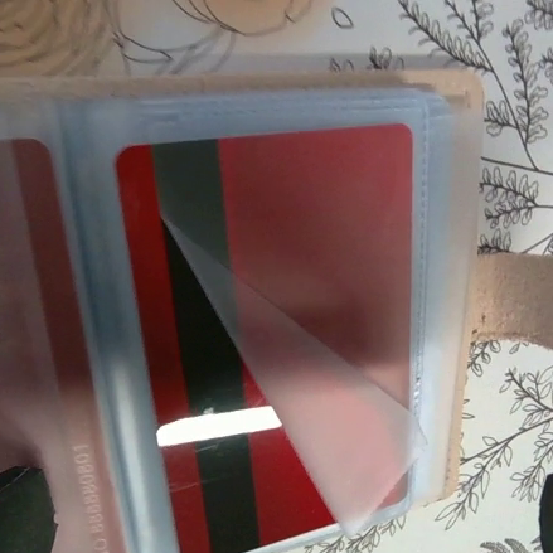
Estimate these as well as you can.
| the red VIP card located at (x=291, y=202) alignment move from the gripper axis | 0.2 centimetres to the left; 4.7 centimetres up |
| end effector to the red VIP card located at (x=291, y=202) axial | 2.2 centimetres |
